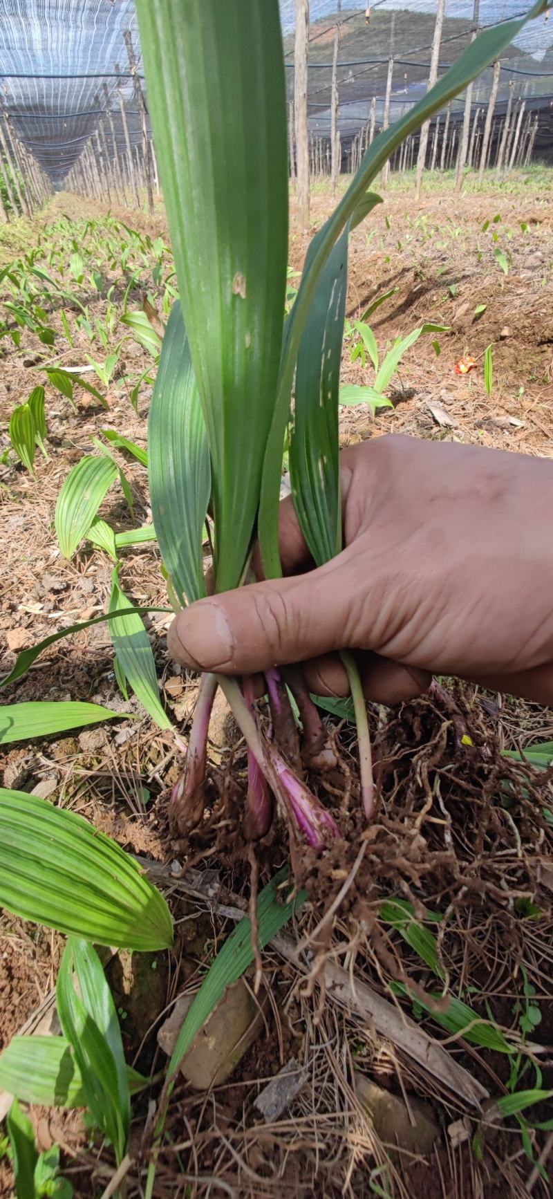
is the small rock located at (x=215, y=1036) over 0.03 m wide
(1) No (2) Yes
2
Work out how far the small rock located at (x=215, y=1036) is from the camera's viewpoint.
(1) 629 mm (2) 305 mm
2
